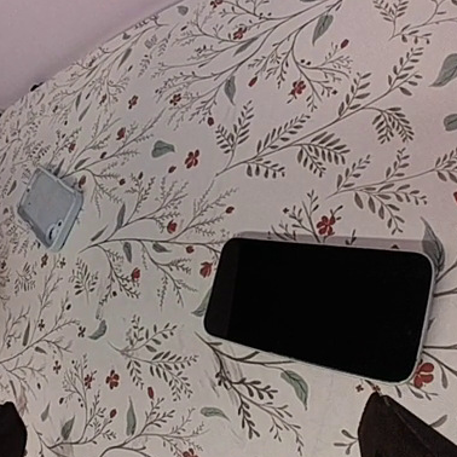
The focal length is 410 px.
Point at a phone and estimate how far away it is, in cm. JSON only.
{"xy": [342, 308], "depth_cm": 21.2}
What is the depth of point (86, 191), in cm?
45.4
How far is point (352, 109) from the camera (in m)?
0.256
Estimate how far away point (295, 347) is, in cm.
22.4
